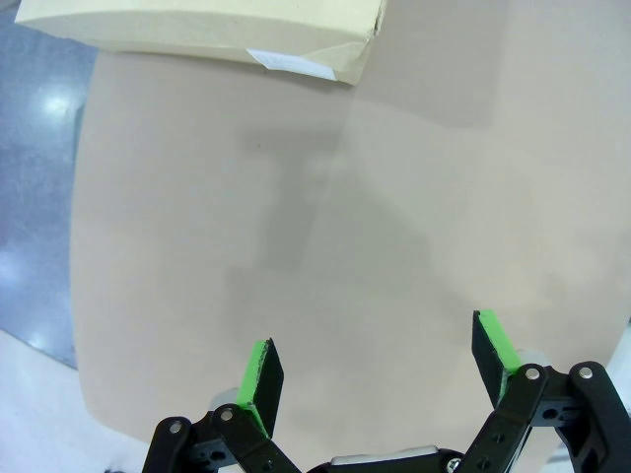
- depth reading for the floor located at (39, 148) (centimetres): 115.6
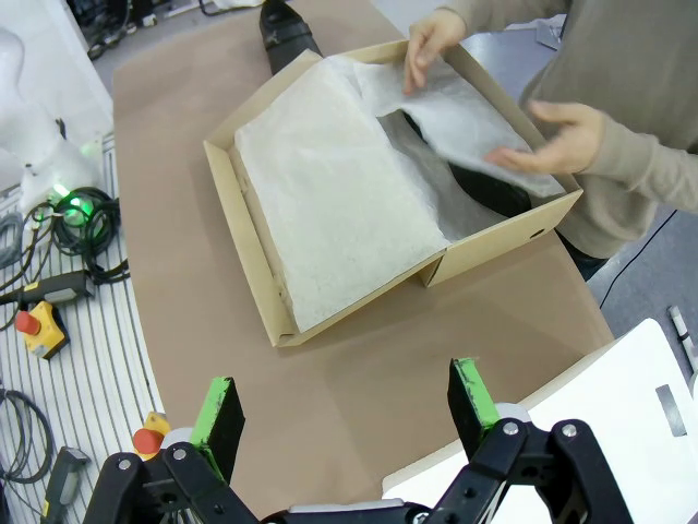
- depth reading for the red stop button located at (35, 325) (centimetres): 54.3
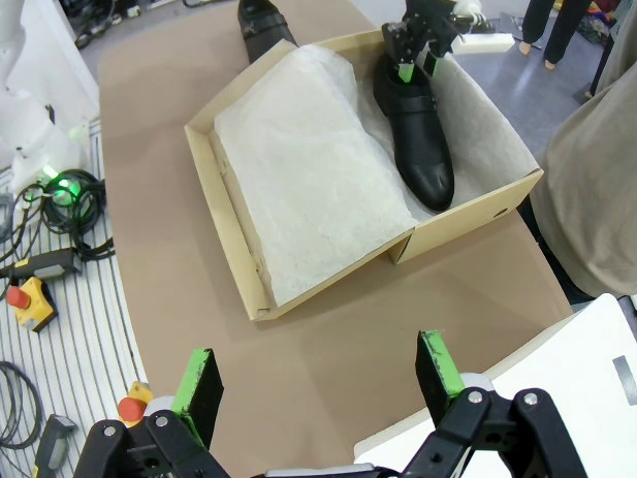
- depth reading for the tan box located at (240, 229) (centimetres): 51.4
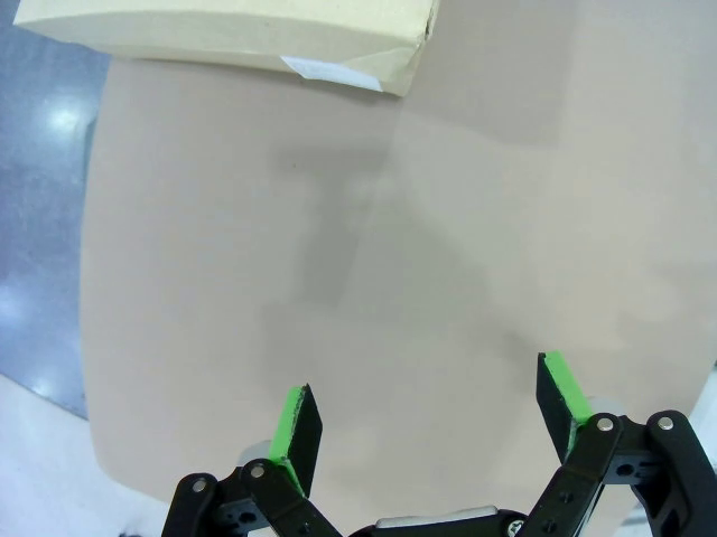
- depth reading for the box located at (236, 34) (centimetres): 16.1
